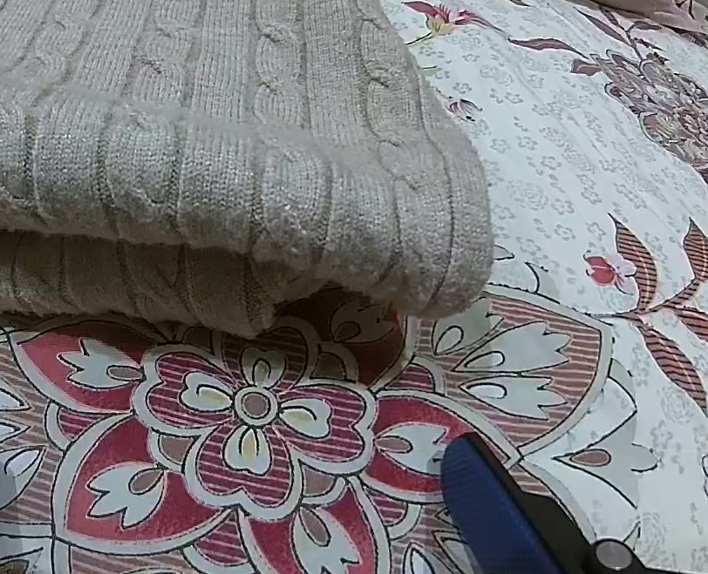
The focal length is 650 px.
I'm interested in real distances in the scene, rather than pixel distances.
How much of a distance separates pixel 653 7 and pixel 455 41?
0.633ft

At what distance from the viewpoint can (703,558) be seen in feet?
0.43

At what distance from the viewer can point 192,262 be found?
0.437 feet

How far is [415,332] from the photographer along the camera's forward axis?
16.3cm

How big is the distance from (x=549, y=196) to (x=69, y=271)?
0.16m

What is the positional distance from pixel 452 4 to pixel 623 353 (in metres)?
0.21

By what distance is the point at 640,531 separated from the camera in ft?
0.44

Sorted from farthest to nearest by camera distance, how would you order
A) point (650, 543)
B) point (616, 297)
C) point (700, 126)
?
point (700, 126), point (616, 297), point (650, 543)

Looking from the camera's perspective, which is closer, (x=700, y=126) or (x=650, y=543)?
(x=650, y=543)

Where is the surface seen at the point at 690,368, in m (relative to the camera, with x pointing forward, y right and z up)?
(0.170, 0.102, -0.022)

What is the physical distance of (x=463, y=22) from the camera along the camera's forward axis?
289mm

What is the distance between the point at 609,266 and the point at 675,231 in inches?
1.78

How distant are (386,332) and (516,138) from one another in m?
0.11

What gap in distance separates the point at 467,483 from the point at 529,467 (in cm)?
5.0

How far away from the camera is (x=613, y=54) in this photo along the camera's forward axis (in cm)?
30.1

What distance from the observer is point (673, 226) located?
21.6cm

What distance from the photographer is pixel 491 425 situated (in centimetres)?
14.9

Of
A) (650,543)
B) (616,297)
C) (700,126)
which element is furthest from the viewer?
(700,126)

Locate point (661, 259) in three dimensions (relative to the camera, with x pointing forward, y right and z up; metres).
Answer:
(0.201, 0.107, 0.011)

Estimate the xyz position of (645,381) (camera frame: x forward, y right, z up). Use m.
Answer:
(0.165, 0.084, -0.025)

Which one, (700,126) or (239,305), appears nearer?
(239,305)

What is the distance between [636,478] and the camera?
5.71 inches
